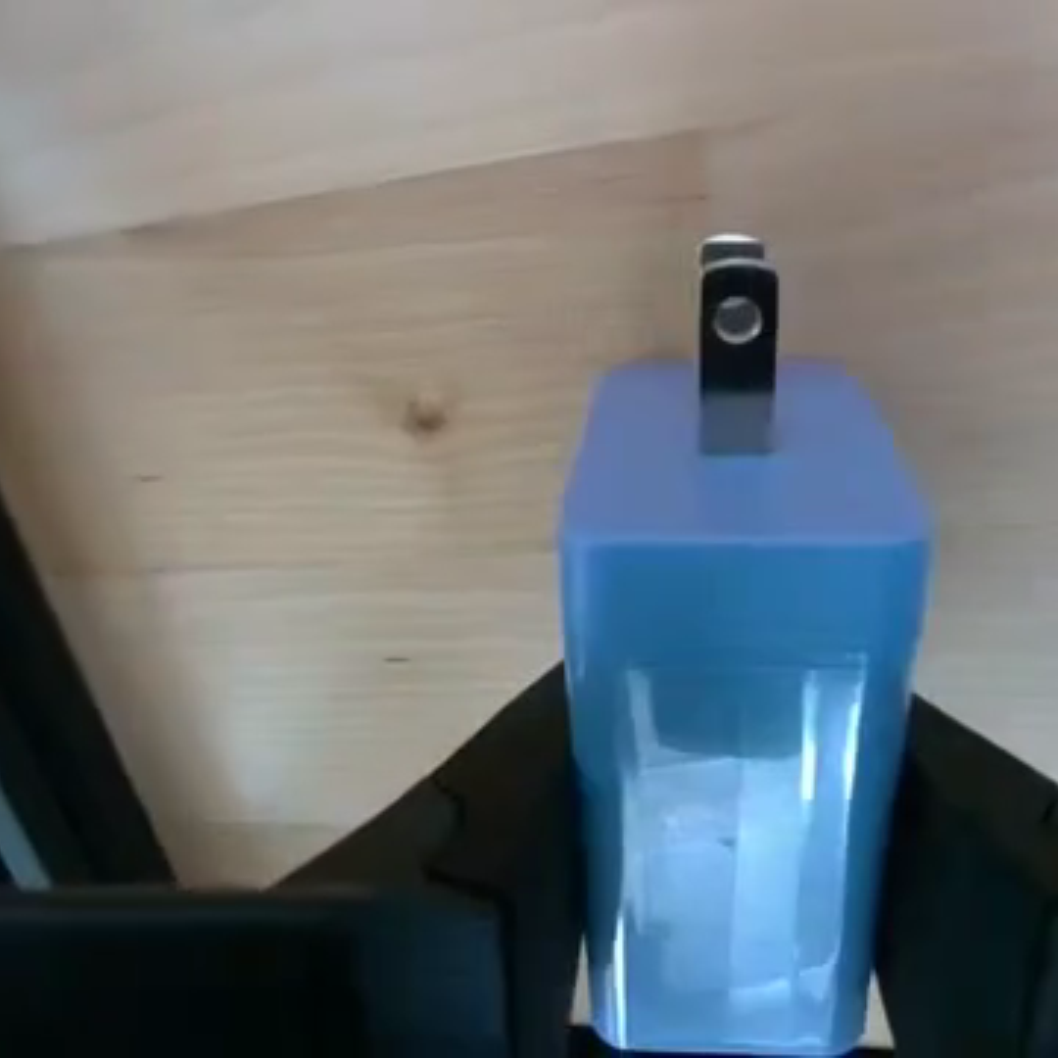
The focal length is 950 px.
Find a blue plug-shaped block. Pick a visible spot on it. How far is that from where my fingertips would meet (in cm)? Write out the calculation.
Where the fingertips would meet: pixel (708, 705), depth ≈ 11.0 cm
Blue plug-shaped block: pixel (742, 706), depth ≈ 7.5 cm
Ahead = object depth - fingertip depth = 7.5 - 11.0 = -3.5 cm
Right of the fingertips ≈ 0.0 cm
Down from the fingertips ≈ -0.6 cm
Straight-line distance = √(ahead² + right² + down²) = √((-3.5)² + 0.0² + (-0.6)²) = 3.6 cm
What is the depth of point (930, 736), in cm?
8.5
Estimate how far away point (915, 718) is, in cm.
8.9
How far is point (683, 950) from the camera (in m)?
0.085
